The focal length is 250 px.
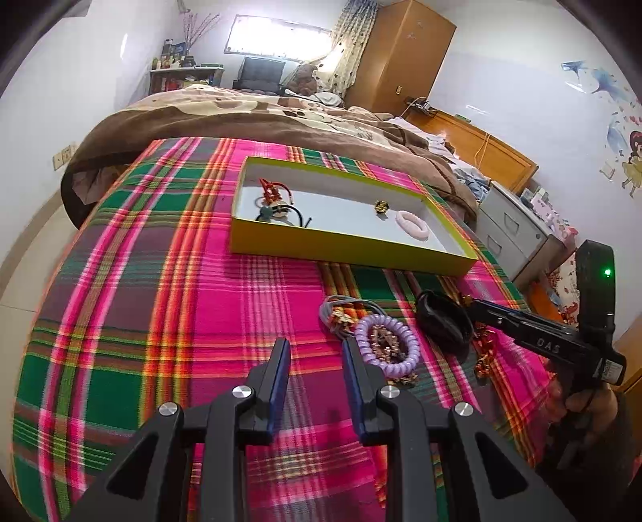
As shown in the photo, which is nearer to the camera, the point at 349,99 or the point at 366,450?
the point at 366,450

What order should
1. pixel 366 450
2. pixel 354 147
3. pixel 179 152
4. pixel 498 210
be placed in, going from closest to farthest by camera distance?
1. pixel 366 450
2. pixel 179 152
3. pixel 354 147
4. pixel 498 210

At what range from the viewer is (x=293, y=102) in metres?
1.182

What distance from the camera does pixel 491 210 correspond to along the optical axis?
0.932 m

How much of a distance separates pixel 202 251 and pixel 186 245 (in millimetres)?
16

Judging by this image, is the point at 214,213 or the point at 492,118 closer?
the point at 214,213

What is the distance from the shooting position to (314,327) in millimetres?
169

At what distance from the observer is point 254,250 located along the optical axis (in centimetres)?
19.6

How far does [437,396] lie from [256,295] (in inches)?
6.03

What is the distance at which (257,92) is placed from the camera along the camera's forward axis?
181.4 cm

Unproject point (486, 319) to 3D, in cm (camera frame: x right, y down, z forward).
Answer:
(15.7, 3.6, 18.9)

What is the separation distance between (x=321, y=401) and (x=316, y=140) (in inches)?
32.40

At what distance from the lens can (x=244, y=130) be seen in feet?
2.116

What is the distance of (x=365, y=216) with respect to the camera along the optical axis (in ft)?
0.984

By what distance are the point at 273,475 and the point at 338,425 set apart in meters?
0.048

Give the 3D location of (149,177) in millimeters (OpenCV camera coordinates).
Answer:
(-212, -129, 236)

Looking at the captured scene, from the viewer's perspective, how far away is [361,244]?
0.681ft
